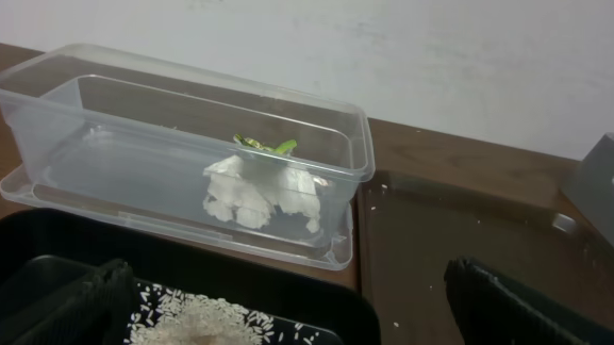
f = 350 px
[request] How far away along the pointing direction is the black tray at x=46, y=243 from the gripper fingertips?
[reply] roughly 133 millimeters
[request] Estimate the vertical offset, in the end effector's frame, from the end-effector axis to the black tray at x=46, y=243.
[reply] down: 104 millimeters
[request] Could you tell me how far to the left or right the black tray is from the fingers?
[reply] left: 185 millimeters
